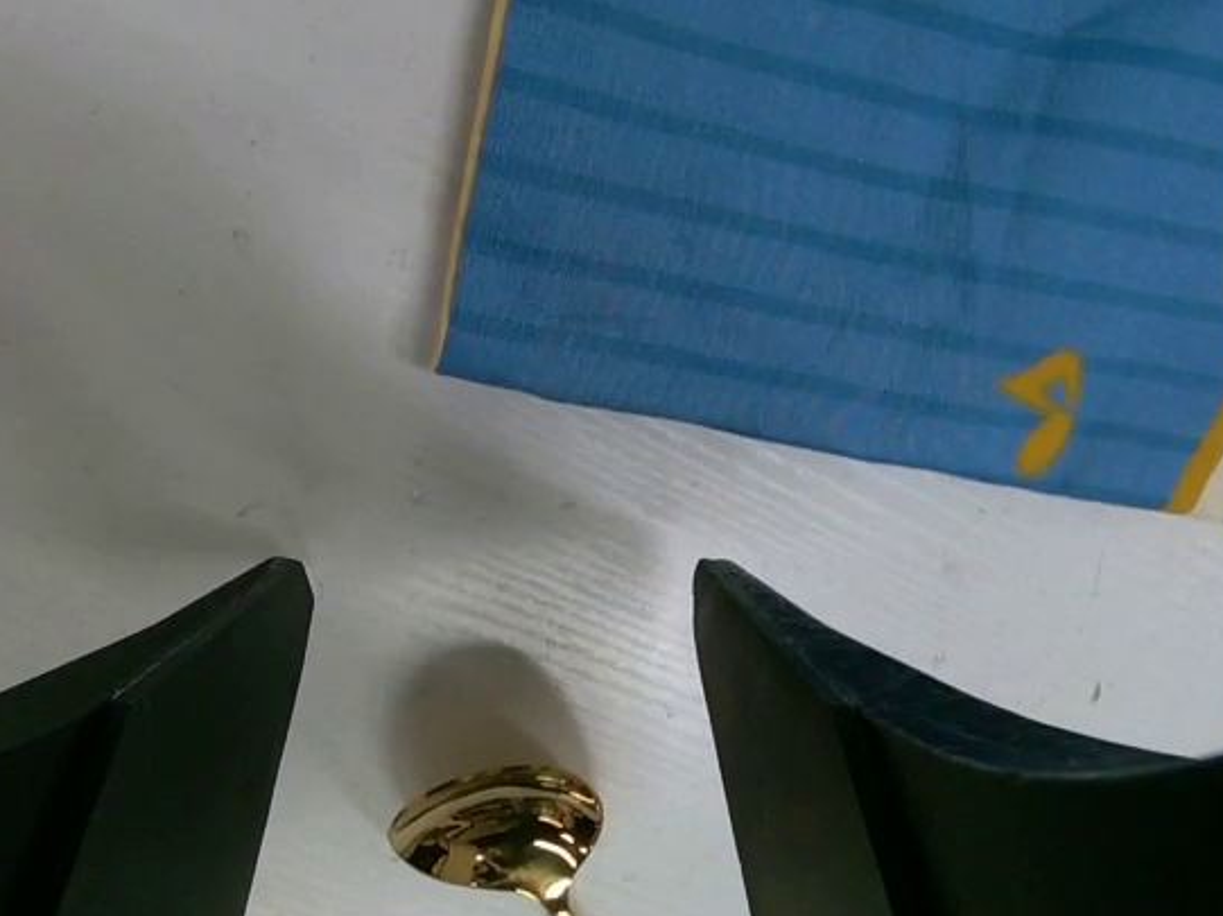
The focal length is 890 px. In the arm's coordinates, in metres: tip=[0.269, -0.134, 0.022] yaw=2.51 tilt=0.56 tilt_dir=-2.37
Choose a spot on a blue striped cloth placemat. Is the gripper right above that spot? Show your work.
Blue striped cloth placemat: at (875, 193)
Going straight down, the gripper lands at: (490, 556)
Error right in the picture ≈ 0.062 m
Error up in the picture ≈ 0.061 m
Picture right, in the arm's axes = (cos(yaw), sin(yaw)) = (cos(2.51), sin(2.51)) = (-0.807, 0.590)
Picture up, in the arm's axes = (-sin(yaw), cos(yaw)) = (-0.590, -0.807)
Move = error right × picture right + error up × picture up = 0.062 × (-0.807, 0.590) + 0.061 × (-0.590, -0.807) = (-0.086, -0.013) m
Target = tip + move = (0.269, -0.134) + (-0.086, -0.013) = (0.183, -0.147) m
Length of the move = √((-0.086)² + (-0.013)²) = 0.087 m
Lined up (within 0.02 m)? 0.087 ≥ 0.02, so no
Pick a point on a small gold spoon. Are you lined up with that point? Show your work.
Small gold spoon: at (509, 828)
Going straight down, the gripper lands at: (490, 556)
Error right in the picture ≈ 0.001 m
Error up in the picture ≈ -0.046 m
Picture right, in the arm's axes = (cos(yaw), sin(yaw)) = (cos(2.51), sin(2.51)) = (-0.807, 0.590)
Picture up, in the arm's axes = (-sin(yaw), cos(yaw)) = (-0.590, -0.807)
Move = error right × picture right + error up × picture up = 0.001 × (-0.807, 0.590) + (-0.046) × (-0.590, -0.807) = (0.026, 0.038) m
Target = tip + move = (0.269, -0.134) + (0.026, 0.038) = (0.295, -0.096) m
Length of the move = √(0.026² + 0.038²) = 0.046 m
Lined up (within 0.02 m)? 0.046 ≥ 0.02, so no
